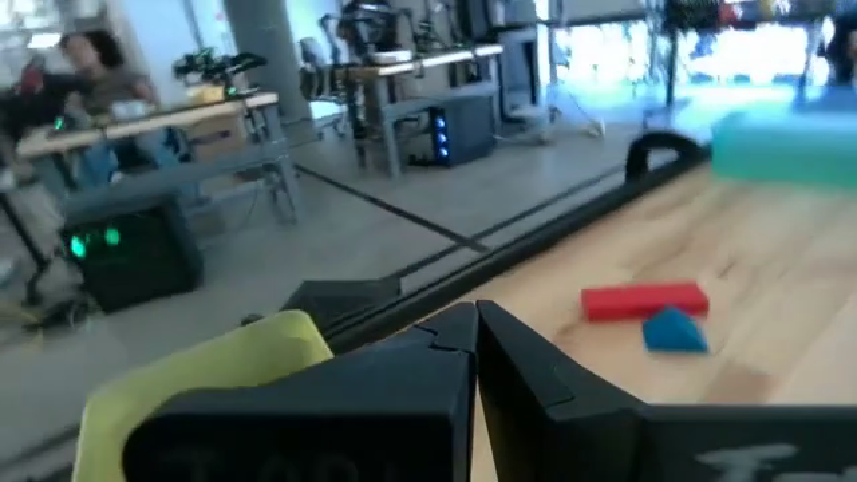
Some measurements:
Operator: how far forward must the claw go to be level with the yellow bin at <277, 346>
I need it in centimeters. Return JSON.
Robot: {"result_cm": 15.8}
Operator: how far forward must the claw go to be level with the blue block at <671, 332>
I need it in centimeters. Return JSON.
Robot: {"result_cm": 17.3}
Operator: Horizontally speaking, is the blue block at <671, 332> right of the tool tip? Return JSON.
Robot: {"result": true}
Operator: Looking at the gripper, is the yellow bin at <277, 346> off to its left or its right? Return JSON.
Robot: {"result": "left"}
